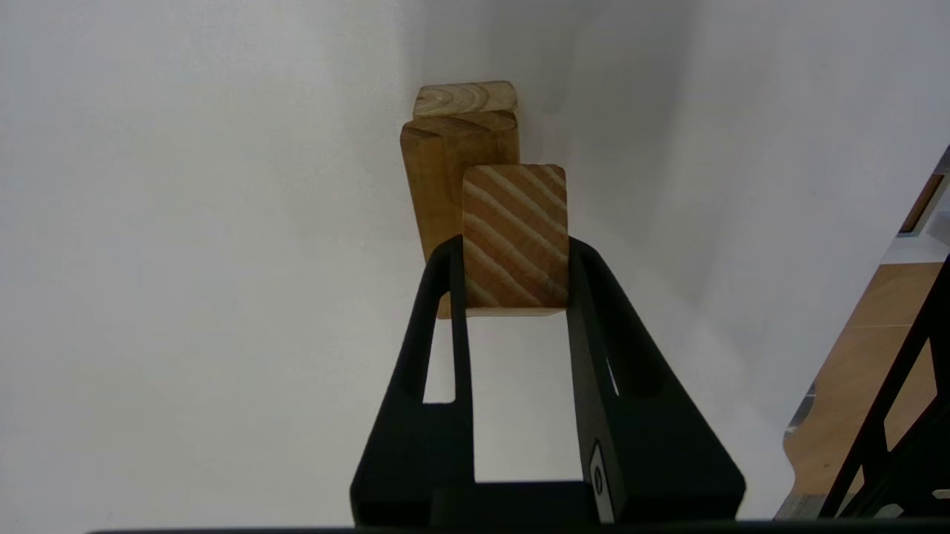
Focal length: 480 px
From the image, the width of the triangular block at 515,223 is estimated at 2.4cm.
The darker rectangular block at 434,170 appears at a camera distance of 11.5cm.
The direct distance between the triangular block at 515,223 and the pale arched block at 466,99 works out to 4.6cm.
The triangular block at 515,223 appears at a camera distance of 10.9cm.
